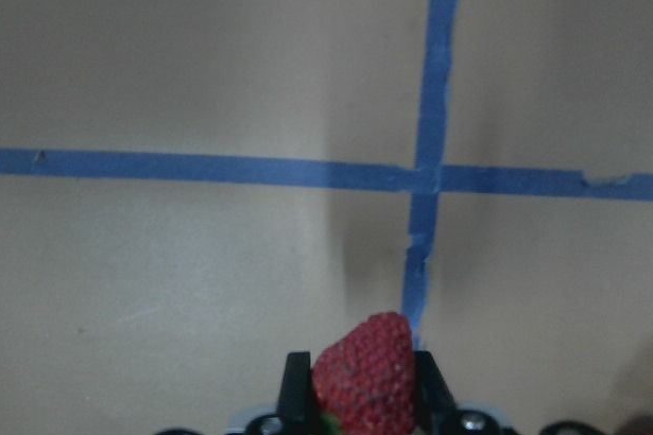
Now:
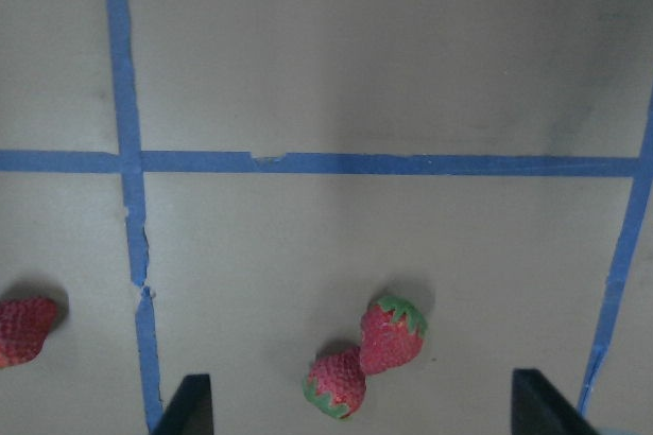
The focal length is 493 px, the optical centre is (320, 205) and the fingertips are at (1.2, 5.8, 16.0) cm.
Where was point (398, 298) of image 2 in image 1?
out of view
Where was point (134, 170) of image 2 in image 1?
[428, 189]
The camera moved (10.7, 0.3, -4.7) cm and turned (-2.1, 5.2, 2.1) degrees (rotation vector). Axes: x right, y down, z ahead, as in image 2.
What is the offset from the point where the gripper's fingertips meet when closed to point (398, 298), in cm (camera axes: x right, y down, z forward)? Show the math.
In image 1: out of view, so can't triangulate
Depth ≈ 23.9 cm
Right of the camera = (x - centre x) · depth / focal length = (398 - 320) · 23.9 / 493 = 3.8 cm
Down from the camera = (y - centre y) · depth / focal length = (298 - 205) · 23.9 / 493 = 4.5 cm
From the fingertips = (right, down, depth) - fingertips = (3.8, 4.5, 23.9) - (1.2, 5.8, 16.0) = (2.6, -1.3, 7.9) cm
Would closing now pinch that exact spot? no
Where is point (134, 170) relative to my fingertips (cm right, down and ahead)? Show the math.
In image 1: (428, 189)
Lens distortion: small
Corrected for the turn = (428, 189) rotated by (2.1, -5.2, -2.1) degrees = (381, 168)
Disparity in x = 381 - 134 = 247 px
Pixels from centre = 381 - 320 = 61 px
Depth = (focal length · move right - pixels from centre · move ahead) / disparity = (493 · 10.7 - 61 · (-4.7)) / 247 = (5275.1 - (-286.7)) / 247 = 5561.8 / 247 = 22.5 cm
Right of the camera = (x - centre x) · depth / focal length = (134 - 320) · 22.5 / 493 = -8.5 cm
Down from the camera = (y - centre y) · depth / focal length = (170 - 205) · 22.5 / 493 = -1.6 cm
From the fingertips = (right, down, depth) - fingertips = (-8.5, -1.6, 22.5) - (1.2, 5.8, 16.0) = (-9.7, -7.4, 6.5) cm
Would closing now pinch that exact spot? no
